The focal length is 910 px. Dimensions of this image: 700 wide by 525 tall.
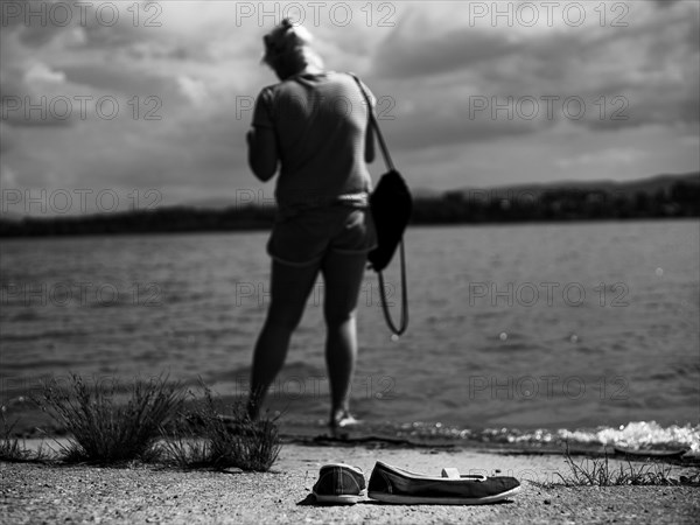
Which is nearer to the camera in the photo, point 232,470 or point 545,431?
point 232,470

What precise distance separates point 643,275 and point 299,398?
16151mm

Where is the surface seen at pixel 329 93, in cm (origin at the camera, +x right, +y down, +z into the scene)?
(-12, -96, 520)

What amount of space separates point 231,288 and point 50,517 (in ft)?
58.4

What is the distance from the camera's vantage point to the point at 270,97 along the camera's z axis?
5113 mm

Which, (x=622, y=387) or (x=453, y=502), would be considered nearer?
(x=453, y=502)

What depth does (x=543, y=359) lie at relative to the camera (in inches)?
352

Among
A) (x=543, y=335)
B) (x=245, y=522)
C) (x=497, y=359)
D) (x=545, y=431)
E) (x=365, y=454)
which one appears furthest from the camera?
(x=543, y=335)

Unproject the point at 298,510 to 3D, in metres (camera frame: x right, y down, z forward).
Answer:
(-0.18, 0.87, 3.18)

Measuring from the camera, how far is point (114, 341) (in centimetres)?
1098

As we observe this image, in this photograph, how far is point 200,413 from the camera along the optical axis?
162 inches

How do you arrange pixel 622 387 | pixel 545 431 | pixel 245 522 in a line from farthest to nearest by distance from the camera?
pixel 622 387 → pixel 545 431 → pixel 245 522

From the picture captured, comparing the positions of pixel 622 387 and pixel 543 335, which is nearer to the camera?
pixel 622 387

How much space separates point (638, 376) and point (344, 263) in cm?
354

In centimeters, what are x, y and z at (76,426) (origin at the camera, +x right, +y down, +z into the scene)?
(-125, 75, 414)

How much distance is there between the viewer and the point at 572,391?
7.13 metres

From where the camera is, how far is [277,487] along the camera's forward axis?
3.62 meters

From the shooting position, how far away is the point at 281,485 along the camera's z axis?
365 cm

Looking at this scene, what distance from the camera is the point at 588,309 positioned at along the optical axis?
13812 millimetres

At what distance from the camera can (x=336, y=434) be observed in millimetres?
5305

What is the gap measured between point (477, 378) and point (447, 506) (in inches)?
182

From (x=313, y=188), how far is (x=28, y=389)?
10.8ft

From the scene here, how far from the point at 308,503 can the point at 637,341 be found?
7329 mm
